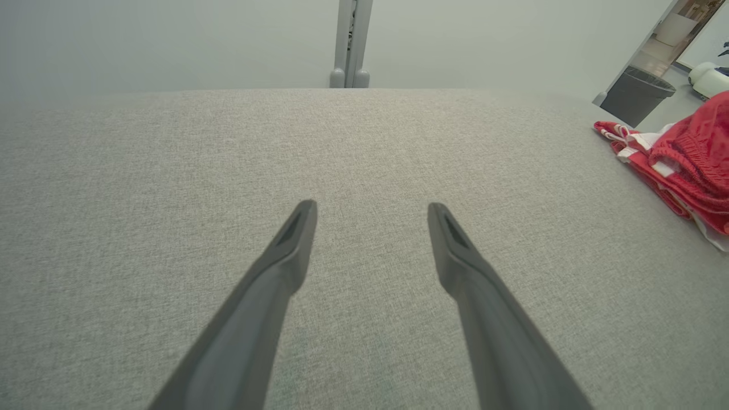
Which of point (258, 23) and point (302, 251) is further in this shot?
point (258, 23)

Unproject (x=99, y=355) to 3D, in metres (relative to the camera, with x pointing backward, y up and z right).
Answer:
(-0.137, -0.085, -0.139)

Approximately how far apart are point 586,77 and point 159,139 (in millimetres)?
1257

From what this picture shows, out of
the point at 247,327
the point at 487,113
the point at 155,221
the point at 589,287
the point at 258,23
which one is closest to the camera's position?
the point at 247,327

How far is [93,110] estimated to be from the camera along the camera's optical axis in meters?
0.270

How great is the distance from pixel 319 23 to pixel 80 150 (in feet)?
1.820

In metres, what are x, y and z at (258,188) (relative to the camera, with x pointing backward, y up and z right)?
(-0.226, 0.005, -0.087)

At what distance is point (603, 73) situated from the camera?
0.958m

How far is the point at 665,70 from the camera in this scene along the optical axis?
9.405ft

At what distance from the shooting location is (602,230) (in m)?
0.266

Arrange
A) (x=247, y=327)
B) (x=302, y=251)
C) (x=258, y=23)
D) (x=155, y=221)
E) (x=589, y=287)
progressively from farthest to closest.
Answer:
1. (x=258, y=23)
2. (x=589, y=287)
3. (x=155, y=221)
4. (x=302, y=251)
5. (x=247, y=327)

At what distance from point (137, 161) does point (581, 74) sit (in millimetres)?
1246

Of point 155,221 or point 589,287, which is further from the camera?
point 589,287

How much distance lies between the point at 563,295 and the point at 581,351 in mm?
39

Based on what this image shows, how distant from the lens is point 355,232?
0.212 m

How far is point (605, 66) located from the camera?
935 millimetres

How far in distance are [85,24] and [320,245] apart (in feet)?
2.250

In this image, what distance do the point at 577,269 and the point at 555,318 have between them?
0.058 metres

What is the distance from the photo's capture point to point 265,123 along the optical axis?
290mm

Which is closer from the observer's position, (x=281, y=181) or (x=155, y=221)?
(x=155, y=221)

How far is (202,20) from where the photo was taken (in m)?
0.556

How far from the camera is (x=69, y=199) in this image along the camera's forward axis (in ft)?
0.632

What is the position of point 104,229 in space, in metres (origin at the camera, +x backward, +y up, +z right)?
(-0.181, -0.024, -0.177)
